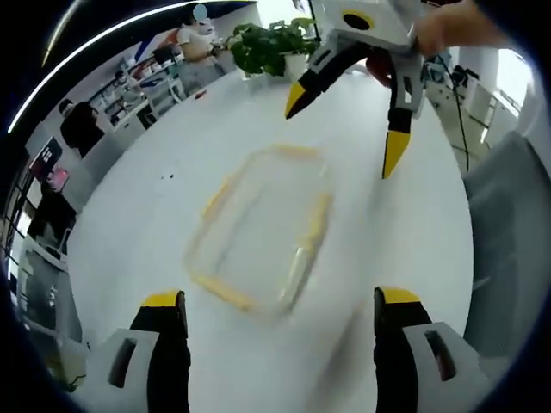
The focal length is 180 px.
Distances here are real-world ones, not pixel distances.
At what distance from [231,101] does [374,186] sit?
0.58 meters

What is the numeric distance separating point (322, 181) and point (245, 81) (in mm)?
776

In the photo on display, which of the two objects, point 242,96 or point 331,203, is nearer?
point 331,203

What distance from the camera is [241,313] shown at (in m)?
0.18

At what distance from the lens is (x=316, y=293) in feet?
0.60

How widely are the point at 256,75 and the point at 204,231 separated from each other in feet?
2.80

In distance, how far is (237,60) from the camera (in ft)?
1.56

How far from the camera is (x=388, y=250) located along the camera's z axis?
191mm

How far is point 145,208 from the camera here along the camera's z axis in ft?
1.07

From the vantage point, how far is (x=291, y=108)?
19.9 centimetres

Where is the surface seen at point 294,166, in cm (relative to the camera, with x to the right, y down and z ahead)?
(2.4, -6.9, 30.1)

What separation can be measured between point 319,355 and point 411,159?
1.105ft

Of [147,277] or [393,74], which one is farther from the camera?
[147,277]

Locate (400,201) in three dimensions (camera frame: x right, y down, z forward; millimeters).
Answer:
(174, -8, 224)

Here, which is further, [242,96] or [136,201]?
[242,96]

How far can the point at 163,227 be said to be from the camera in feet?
0.93

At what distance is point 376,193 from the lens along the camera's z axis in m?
0.24
